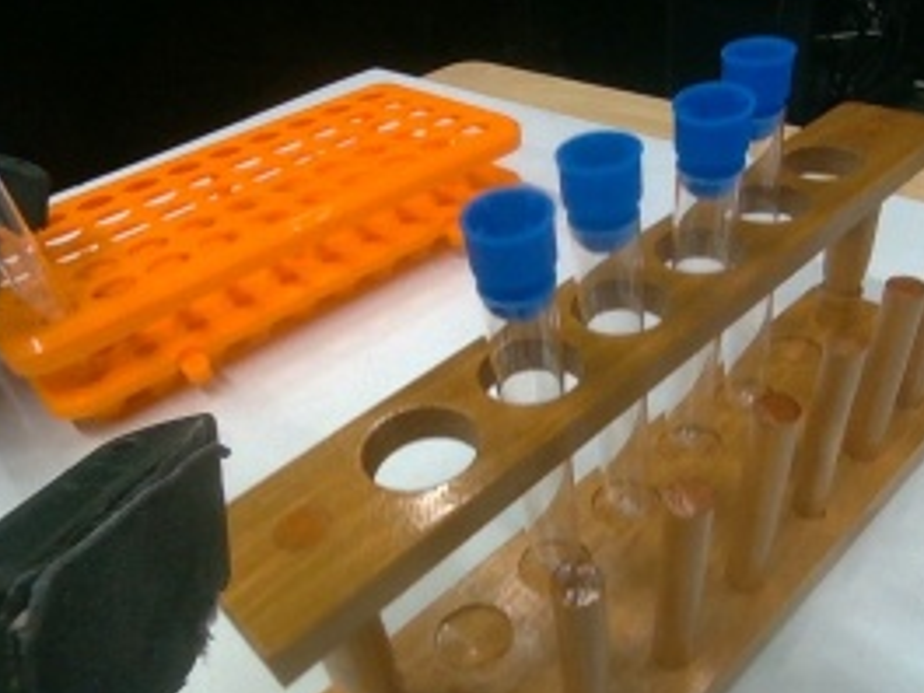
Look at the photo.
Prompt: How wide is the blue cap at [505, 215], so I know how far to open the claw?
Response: 1.4 cm

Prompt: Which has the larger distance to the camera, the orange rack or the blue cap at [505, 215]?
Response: the orange rack

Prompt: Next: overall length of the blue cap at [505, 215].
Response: 2.2 cm

